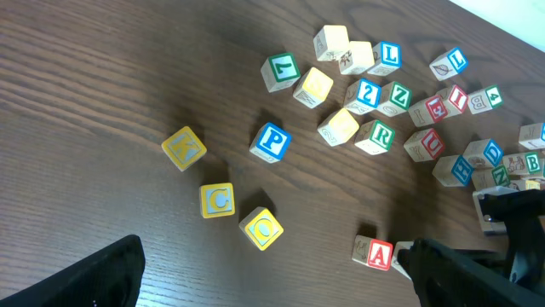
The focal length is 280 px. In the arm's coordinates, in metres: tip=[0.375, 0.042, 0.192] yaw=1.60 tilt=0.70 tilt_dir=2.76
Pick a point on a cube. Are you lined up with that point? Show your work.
Cube: at (184, 148)
Where the gripper would land, going straight down: (213, 219)
Gap right in the picture ≈ -0.030 m
Gap up in the picture ≈ 0.064 m
Picture right, in the arm's axes = (cos(yaw), sin(yaw)) = (cos(1.60), sin(1.60)) = (-0.029, 1.000)
Picture up, in the arm's axes = (-sin(yaw), cos(yaw)) = (-1.000, -0.029)
Move = gap right × picture right + gap up × picture up = -0.030 × (-0.029, 1.000) + 0.064 × (-1.000, -0.029) = (-0.063, -0.032) m
Goal = tip + move = (0.375, 0.042) + (-0.063, -0.032) = (0.312, 0.010) m
Length of the move = √((-0.063)² + (-0.032)²) = 0.071 m
Lined up (within 0.02 m)? 0.071 ≥ 0.02, so no
